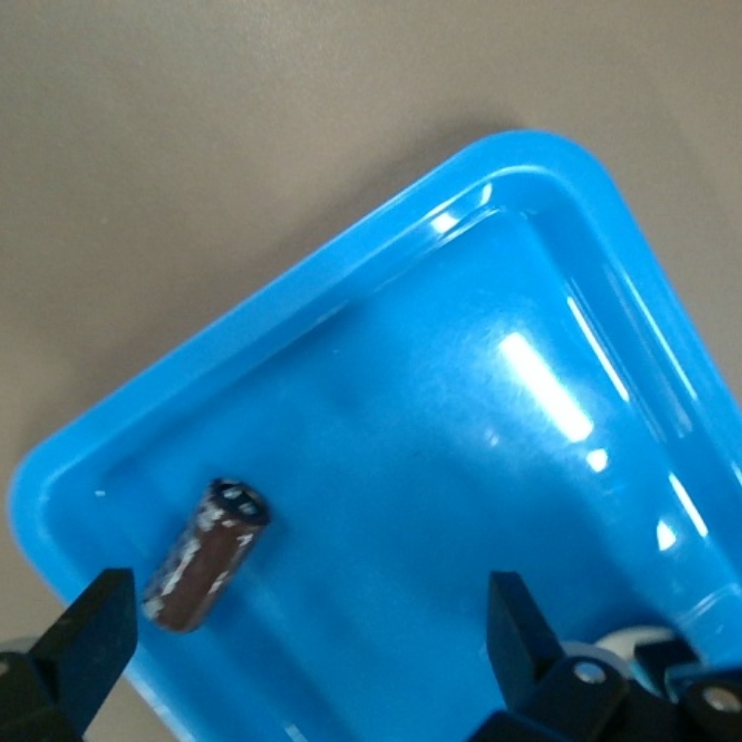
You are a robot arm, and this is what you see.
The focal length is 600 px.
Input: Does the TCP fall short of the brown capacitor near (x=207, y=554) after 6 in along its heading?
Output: no
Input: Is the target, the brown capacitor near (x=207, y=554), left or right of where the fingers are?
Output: Left for the brown capacitor near (x=207, y=554).
